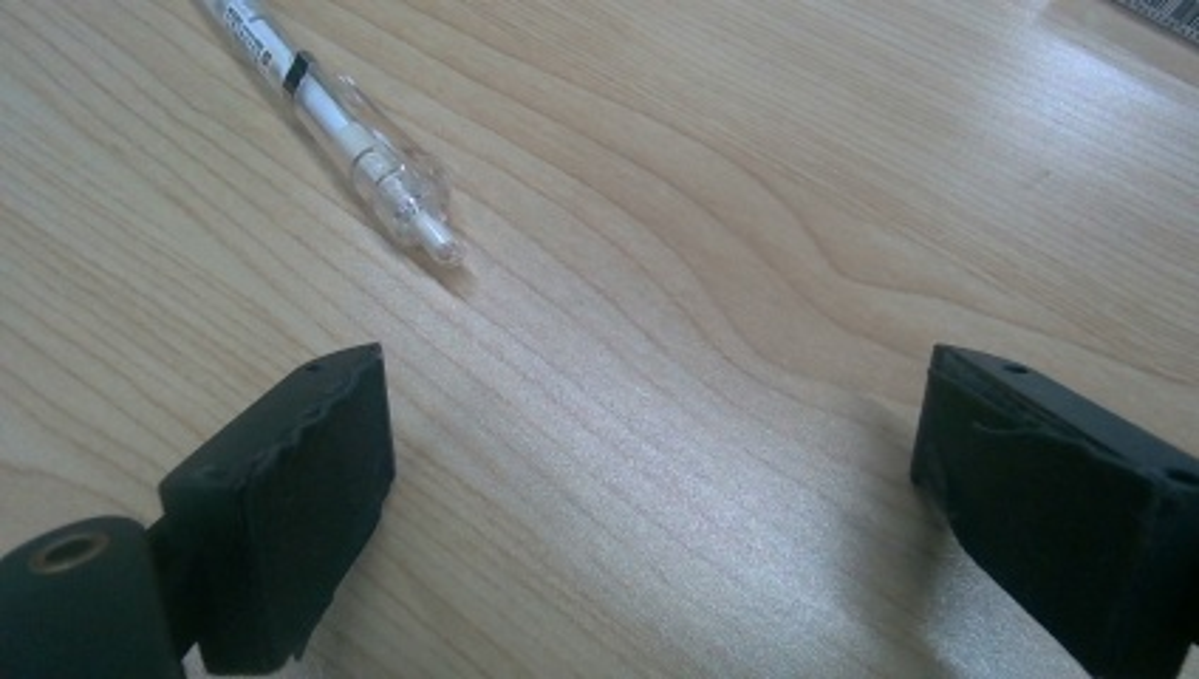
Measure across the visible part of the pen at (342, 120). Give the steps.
Actual size ≈ 1.4 cm
Endpoints: (317, 142), (367, 100)
Size in pixels = √((367 − 317)² + (142 − 100)²) = 65 px
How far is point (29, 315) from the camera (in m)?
0.116
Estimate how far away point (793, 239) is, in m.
0.123
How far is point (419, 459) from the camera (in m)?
0.103
